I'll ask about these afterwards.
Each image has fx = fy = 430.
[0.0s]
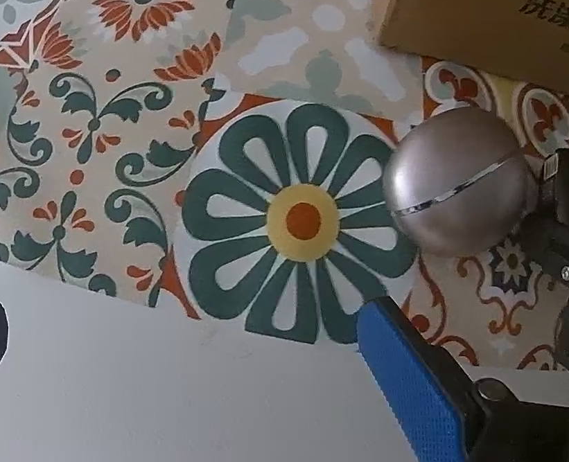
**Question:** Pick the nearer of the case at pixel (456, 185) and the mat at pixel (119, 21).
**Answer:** case

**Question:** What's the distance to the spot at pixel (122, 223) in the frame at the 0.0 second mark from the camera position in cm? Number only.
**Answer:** 15.2

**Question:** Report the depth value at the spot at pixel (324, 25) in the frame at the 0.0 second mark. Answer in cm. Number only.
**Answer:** 17.9

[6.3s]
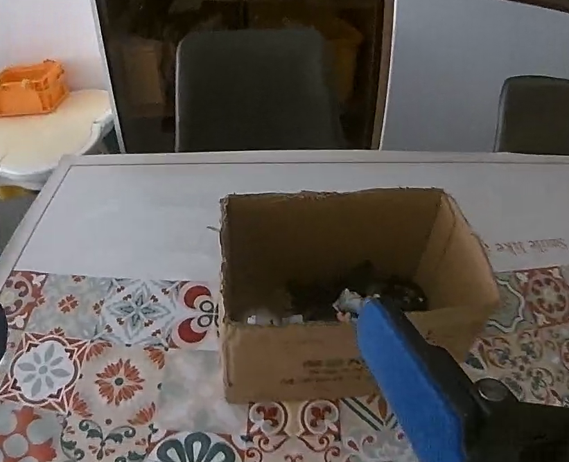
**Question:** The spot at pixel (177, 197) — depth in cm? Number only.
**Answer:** 63.6

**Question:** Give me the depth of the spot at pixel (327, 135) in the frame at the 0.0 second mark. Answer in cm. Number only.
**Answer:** 16.6

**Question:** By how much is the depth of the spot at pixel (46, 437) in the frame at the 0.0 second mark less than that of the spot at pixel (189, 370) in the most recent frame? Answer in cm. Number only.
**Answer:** 29.7

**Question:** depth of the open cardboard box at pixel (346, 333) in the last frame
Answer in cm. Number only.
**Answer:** 31.8

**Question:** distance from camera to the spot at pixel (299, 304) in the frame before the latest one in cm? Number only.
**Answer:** 15.0

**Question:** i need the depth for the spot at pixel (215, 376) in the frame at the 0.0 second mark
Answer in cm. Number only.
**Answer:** 14.2

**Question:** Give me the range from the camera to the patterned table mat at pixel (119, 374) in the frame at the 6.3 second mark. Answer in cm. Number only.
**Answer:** 41.4

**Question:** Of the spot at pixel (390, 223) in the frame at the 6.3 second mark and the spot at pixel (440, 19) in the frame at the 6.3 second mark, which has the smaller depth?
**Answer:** spot at pixel (390, 223) in the frame at the 6.3 second mark

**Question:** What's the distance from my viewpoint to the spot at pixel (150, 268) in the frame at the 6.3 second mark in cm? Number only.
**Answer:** 53.0

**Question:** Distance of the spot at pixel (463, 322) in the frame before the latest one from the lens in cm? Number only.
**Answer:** 15.3

